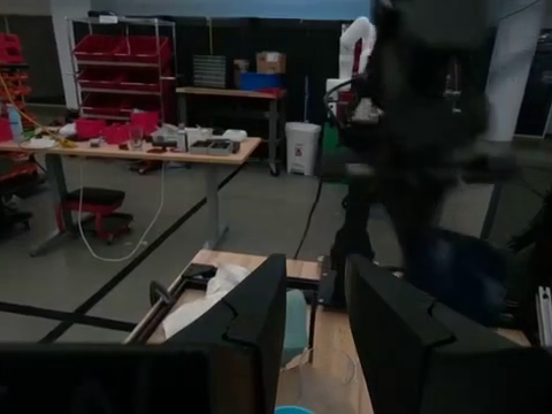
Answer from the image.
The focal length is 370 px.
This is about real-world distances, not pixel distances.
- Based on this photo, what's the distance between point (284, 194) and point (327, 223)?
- approx. 0.85 m
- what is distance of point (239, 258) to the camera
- approx. 1.02 m
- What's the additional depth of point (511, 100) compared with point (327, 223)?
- approx. 1.71 m
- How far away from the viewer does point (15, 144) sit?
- approx. 2.58 m
